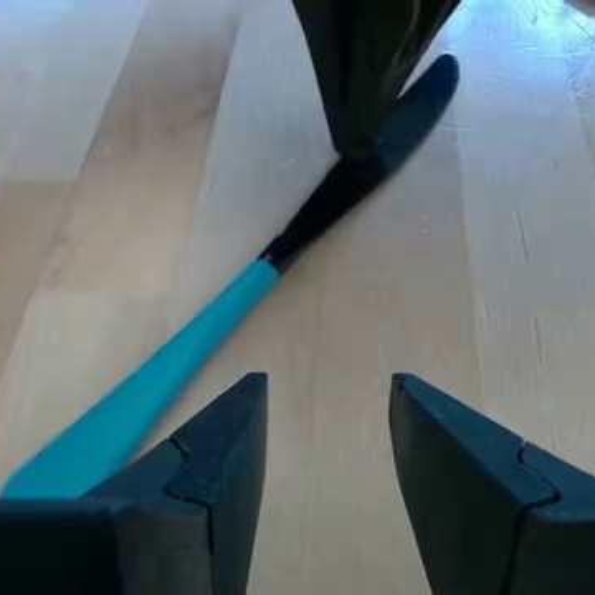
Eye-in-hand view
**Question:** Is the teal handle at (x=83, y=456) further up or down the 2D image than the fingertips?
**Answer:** Down.

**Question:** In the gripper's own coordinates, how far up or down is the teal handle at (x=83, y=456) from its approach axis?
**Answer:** 31 millimetres down.

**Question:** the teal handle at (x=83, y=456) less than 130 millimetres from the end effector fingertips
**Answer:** Yes.

